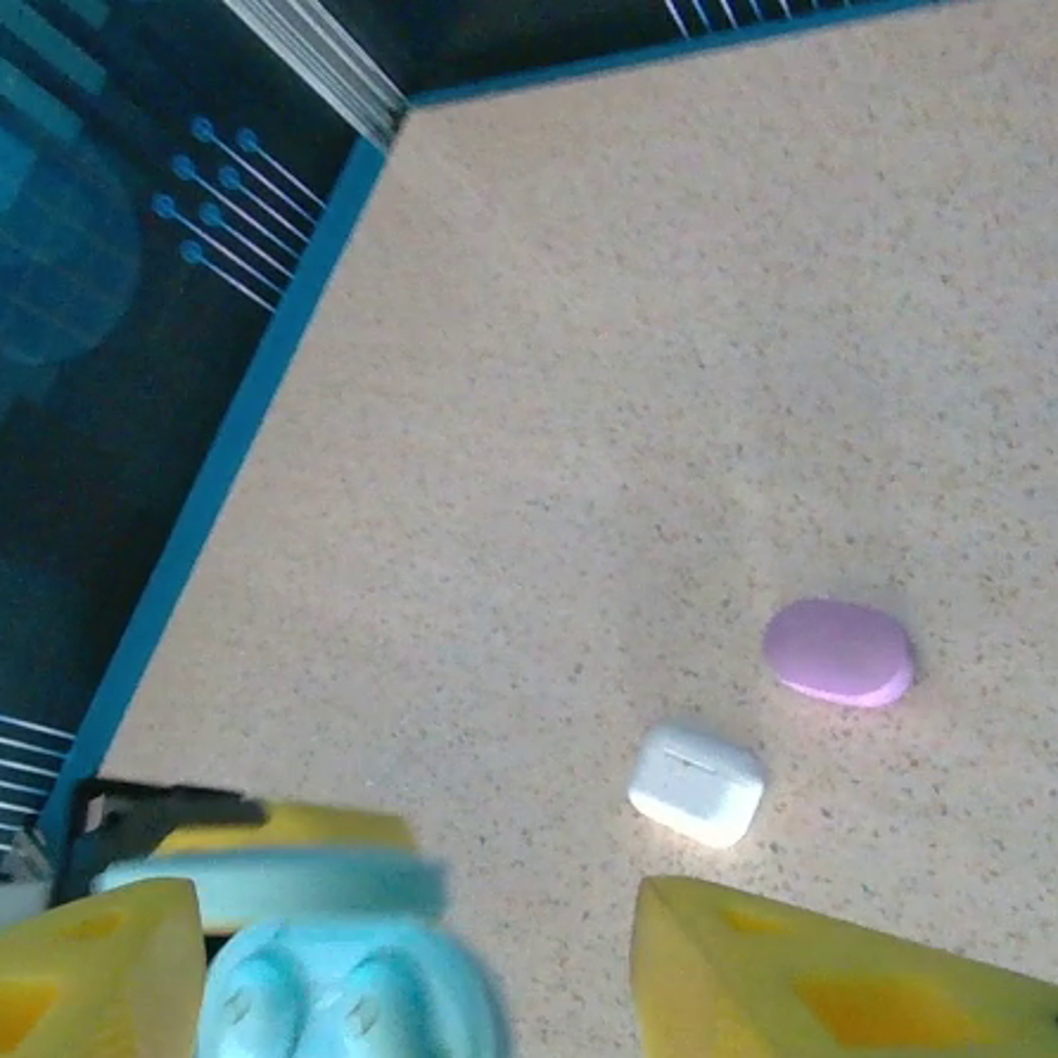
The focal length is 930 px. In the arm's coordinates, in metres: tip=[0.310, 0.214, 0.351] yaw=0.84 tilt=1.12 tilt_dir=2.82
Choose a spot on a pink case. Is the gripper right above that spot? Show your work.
Pink case: at (838, 653)
Spot straight below the gripper: (1027, 1044)
Gap right in the image ≈ -0.022 m
Gap up in the image ≈ 0.146 m
Image right, in the arm's axes = (cos(yaw), sin(yaw)) = (cos(0.84), sin(0.84)) = (0.667, 0.745)
Image up, in the arm's axes = (-sin(yaw), cos(yaw)) = (-0.745, 0.667)
Move = gap right × image right + gap up × image up = -0.022 × (0.667, 0.745) + 0.146 × (-0.745, 0.667) = (-0.123, 0.081) m
Goal = tip + move = (0.310, 0.214) + (-0.123, 0.081) = (0.187, 0.295) m
Length of the move = √((-0.123)² + 0.081²) = 0.147 m
Lined up (within 0.02 m)? 0.147 ≥ 0.02, so no
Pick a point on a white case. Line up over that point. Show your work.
White case: at (696, 786)
Spot straight below the gripper: (1027, 1044)
Gap right in the image ≈ -0.096 m
Gap up in the image ≈ 0.105 m
Image right, in the arm's axes = (cos(yaw), sin(yaw)) = (cos(0.84), sin(0.84)) = (0.667, 0.745)
Image up, in the arm's axes = (-sin(yaw), cos(yaw)) = (-0.745, 0.667)
Move = gap right × image right + gap up × image up = -0.096 × (0.667, 0.745) + 0.105 × (-0.745, 0.667) = (-0.142, -0.001) m
Goal = tip + move = (0.310, 0.214) + (-0.142, -0.001) = (0.168, 0.213) m
Length of the move = √((-0.142)² + (-0.001)²) = 0.142 m
Lined up before the move (within 0.02 m)? 0.142 ≥ 0.02, so no
